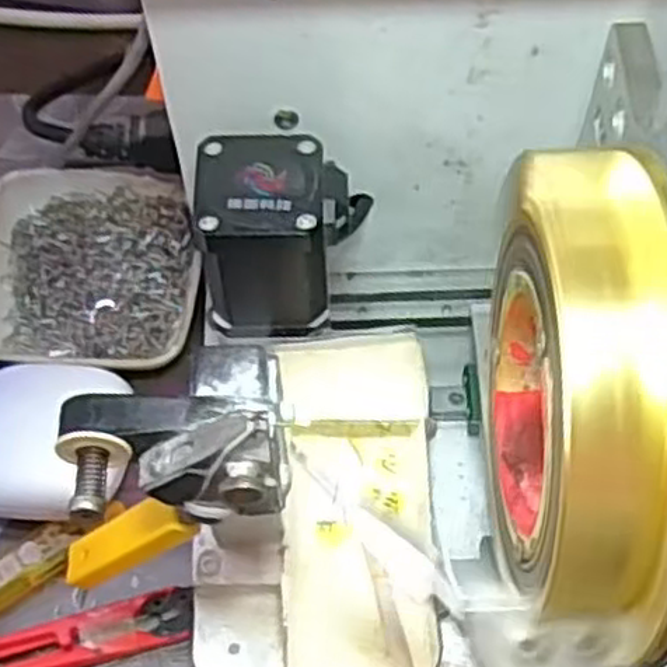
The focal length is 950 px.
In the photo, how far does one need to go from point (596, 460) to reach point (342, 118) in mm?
196

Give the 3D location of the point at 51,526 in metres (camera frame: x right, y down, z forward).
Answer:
(-0.111, 0.076, 0.368)

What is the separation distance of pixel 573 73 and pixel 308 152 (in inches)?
3.51

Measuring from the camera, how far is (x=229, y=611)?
33.1 centimetres

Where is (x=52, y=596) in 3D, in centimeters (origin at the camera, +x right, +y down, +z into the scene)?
(-10.9, 10.2, 36.1)

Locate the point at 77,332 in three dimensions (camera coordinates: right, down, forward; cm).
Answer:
(-10.8, 0.1, 41.1)

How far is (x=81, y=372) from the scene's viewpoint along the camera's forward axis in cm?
39.6

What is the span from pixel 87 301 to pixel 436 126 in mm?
166

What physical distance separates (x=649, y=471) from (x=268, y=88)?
0.201 metres

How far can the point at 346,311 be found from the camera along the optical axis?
1.317ft

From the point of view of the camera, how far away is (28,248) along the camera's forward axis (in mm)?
437

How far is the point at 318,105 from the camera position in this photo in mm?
342

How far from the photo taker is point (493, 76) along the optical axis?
1.077 ft

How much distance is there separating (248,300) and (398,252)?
0.075 metres

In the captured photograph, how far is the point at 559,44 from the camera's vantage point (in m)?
0.317

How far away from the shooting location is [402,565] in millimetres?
222

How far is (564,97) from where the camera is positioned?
33.2 centimetres
